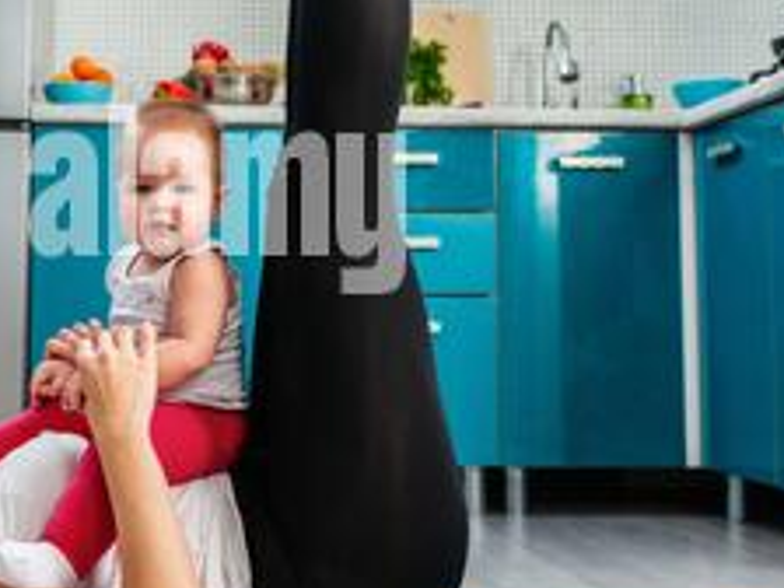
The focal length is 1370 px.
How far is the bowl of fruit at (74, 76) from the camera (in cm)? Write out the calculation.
Edges: (44, 82), (114, 81)
Physical span ≈ 16.5 cm
Apparent span = √((114 - 44)² + (82 - 81)²) = 70 px
Depth = focal length · physical span / apparent span = 1370 · 16.5 / 70 = 322.9 cm
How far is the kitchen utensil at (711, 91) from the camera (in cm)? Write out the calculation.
Edges: (670, 92), (745, 82)
Physical span ≈ 18.4 cm
Apparent span = √((745 - 670)² + (92 - 82)²) = 76 px
Depth = focal length · physical span / apparent span = 1370 · 18.4 / 76 = 331.7 cm
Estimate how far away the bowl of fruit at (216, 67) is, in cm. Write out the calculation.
Edges: (156, 82), (277, 93)
Physical span ≈ 29.6 cm
Apparent span = √((277 - 156)² + (93 - 82)²) = 121 px
Depth = focal length · physical span / apparent span = 1370 · 29.6 / 121 = 335.1 cm
